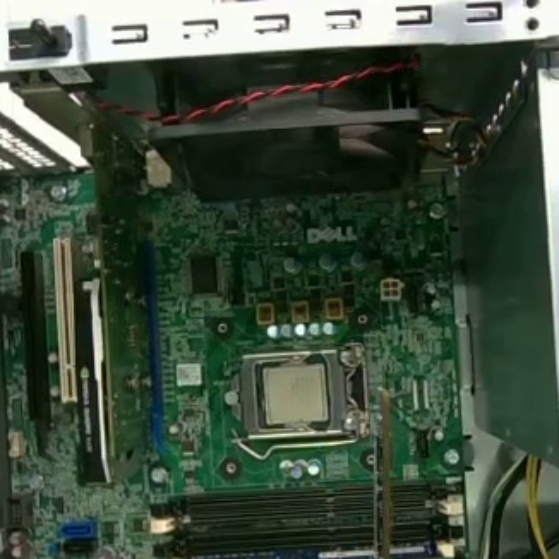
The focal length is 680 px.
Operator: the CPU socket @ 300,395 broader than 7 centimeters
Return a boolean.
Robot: False
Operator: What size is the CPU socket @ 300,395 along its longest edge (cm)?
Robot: 6.6
